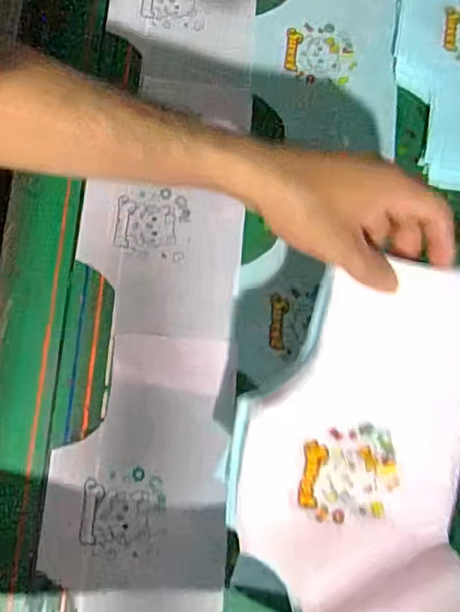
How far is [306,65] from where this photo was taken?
0.597m

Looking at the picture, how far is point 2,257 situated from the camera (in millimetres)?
519

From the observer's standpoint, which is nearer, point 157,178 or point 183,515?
point 157,178

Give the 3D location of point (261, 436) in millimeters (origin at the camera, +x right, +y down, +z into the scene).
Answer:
(20, 91, 417)

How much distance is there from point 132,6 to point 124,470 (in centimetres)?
49.4

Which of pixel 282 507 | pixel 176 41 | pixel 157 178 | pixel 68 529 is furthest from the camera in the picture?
pixel 176 41

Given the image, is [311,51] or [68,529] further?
[311,51]

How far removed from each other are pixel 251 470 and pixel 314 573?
0.259 feet

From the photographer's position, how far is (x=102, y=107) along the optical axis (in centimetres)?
33.1

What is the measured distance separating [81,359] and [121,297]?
7.3 centimetres

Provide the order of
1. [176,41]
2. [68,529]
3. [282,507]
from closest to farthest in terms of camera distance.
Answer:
[282,507] < [68,529] < [176,41]

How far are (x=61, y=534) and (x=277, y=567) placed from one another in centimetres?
20.7

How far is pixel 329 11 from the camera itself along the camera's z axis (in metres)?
0.596

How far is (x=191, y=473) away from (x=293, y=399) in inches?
6.61

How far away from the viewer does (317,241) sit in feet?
1.174

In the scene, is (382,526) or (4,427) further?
(4,427)

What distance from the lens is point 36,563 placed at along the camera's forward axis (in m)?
0.506

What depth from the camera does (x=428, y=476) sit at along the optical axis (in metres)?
0.472

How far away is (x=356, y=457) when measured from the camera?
43.9 centimetres

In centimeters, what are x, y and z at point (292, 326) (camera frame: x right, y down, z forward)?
(5.8, 1.6, 56.0)

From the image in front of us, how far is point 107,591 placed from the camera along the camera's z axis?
516 millimetres

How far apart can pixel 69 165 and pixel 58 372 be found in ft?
0.789

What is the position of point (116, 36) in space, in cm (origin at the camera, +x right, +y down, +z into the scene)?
(-12.8, -30.7, 56.8)
